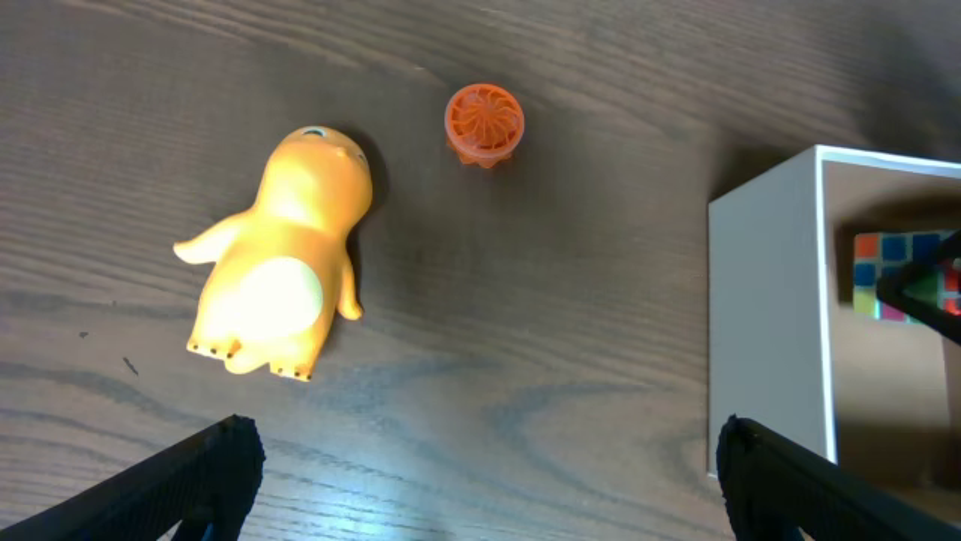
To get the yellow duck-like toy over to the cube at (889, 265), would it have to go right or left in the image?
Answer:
right
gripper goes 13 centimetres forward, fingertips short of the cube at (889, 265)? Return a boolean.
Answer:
true
